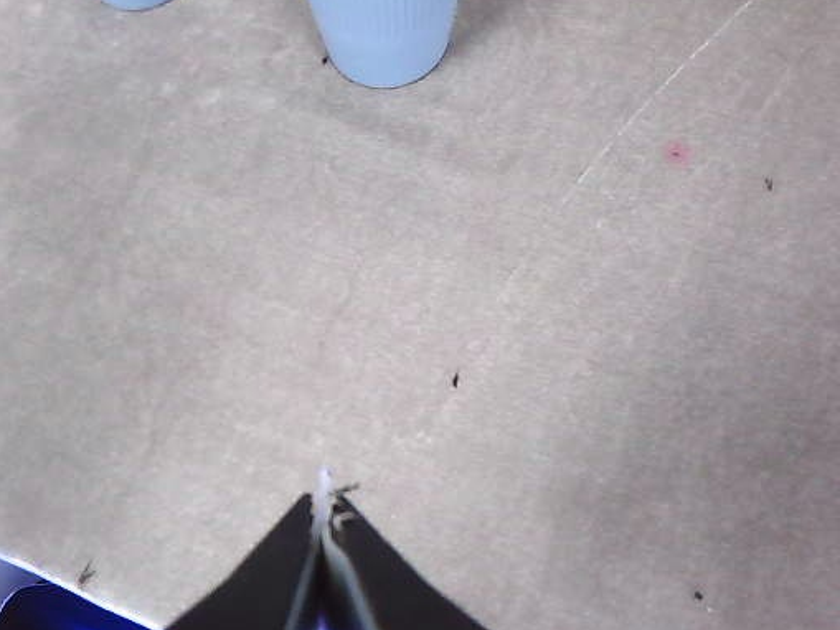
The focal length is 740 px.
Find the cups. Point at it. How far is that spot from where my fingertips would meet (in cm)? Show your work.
Where the fingertips would meet: pixel (324, 513), depth ≈ 13.4 cm
Cups: pixel (382, 27), depth ≈ 28.7 cm
Ahead = object depth − fingertip depth = 28.7 − 13.4 = 15.3 cm
Right of the fingertips ≈ 2.2 cm
Down from the fingertips ≈ -15.8 cm
Straight-line distance = √(ahead² + right² + down²) = √(15.3² + 2.2² + (-15.8)²) = 22.1 cm
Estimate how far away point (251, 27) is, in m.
0.357
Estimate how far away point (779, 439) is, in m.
0.272
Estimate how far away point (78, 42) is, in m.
0.369
